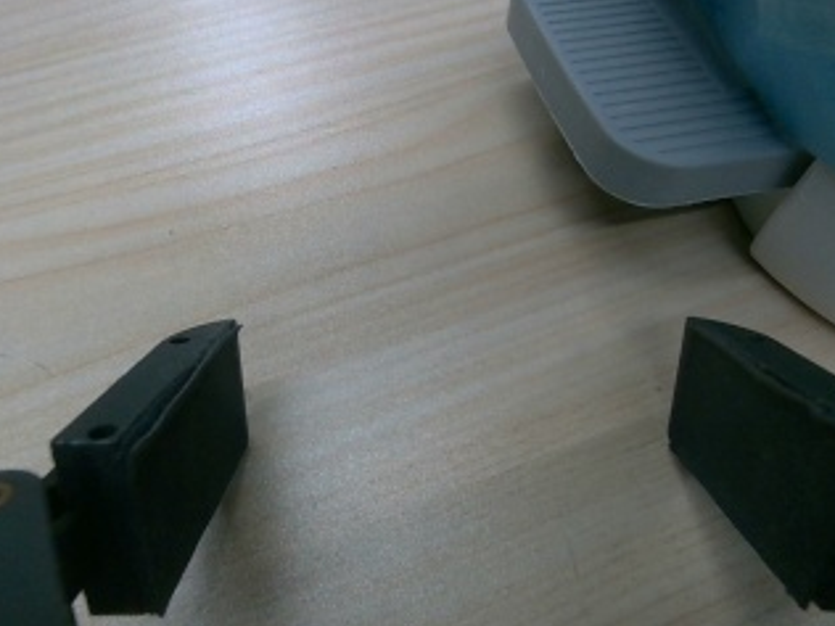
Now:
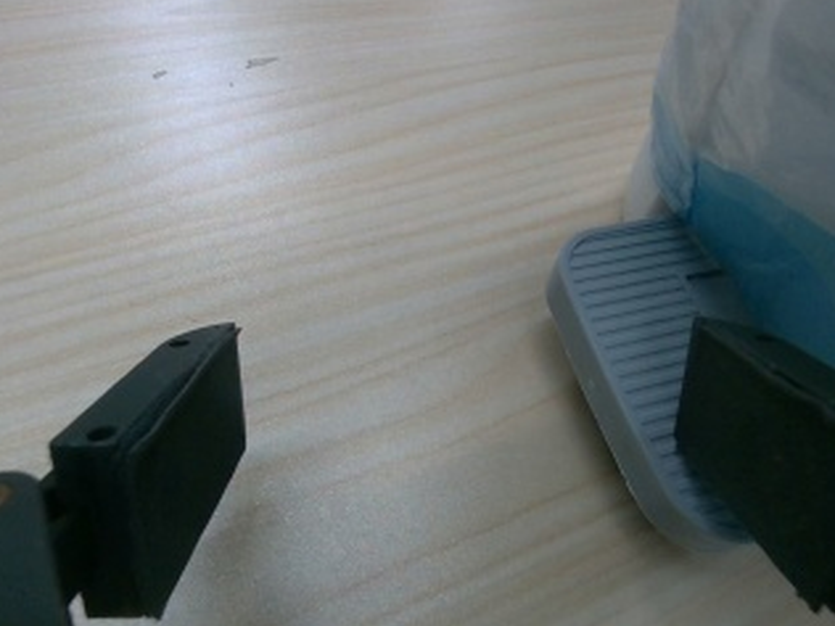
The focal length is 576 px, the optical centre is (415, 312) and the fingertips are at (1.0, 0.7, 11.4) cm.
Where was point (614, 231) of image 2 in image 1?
out of view
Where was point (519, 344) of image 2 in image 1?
[488, 102]
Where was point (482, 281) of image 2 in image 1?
[453, 55]
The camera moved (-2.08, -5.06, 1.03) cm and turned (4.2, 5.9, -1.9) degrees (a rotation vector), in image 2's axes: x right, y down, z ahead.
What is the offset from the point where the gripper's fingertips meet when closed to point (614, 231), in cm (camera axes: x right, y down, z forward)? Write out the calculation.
Match in image 1: out of view, so can't triangulate
Depth ≈ 12.1 cm
Right of the camera = (x - centre x) × depth / focal length = (614 - 415) × 12.1 / 576 = 4.2 cm
Down from the camera = (y - centre y) × depth / focal length = (231 - 312) × 12.1 / 576 = -1.7 cm
From the fingertips = (right, down, depth) - fingertips = (4.2, -1.7, 12.1) - (1.0, 0.7, 11.4) = (3.2, -2.4, 0.7) cm
Would closing now pinch that exact spot? no
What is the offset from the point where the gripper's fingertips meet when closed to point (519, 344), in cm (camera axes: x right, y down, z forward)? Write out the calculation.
Match in image 1: (488, 102)
Lens distortion: small
Without the rotation = (488, 102) rotated by (-4.2, -5.9, 1.9) degrees = (433, 152)
Shift in y = 152 - 344 = -192 px
Pixels from centre = 152 - 312 = -160 px
Depth = (focal length × move down - pixels from centre × move ahead) / shift = (576 × (-5.06) - (-160) × 1.03) / (-192) = (-2914.56 - (-164.8)) / (-192) = -2749.76 / (-192) = 14.3 cm
Right of the camera = (x - centre x) × depth / focal length = (519 - 415) × 14.3 / 576 = 2.6 cm
Down from the camera = (y - centre y) × depth / focal length = (344 - 312) × 14.3 / 576 = 0.8 cm
From the fingertips = (right, down, depth) - fingertips = (2.6, 0.8, 14.3) - (1.0, 0.7, 11.4) = (1.6, 0.1, 2.9) cm
Would closing now pinch that exact spot? no
